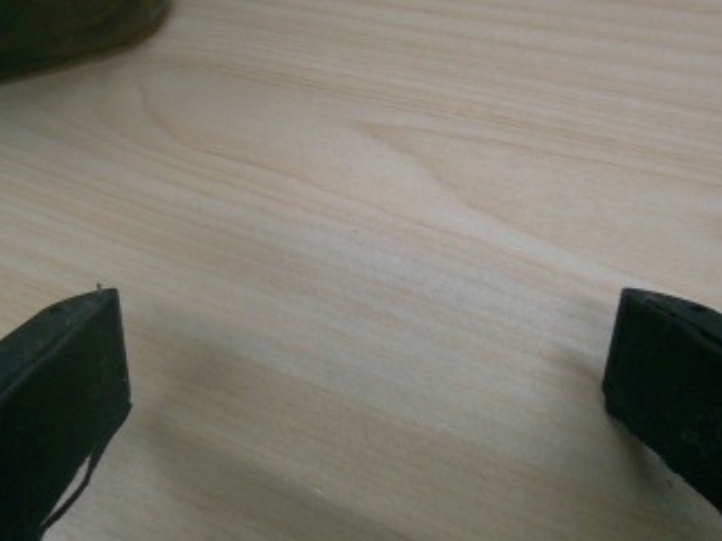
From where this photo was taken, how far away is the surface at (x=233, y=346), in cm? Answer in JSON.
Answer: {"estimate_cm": 11}
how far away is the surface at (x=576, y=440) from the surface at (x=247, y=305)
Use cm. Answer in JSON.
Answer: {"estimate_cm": 7}
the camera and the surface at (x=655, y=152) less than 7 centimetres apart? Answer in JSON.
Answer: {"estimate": false}
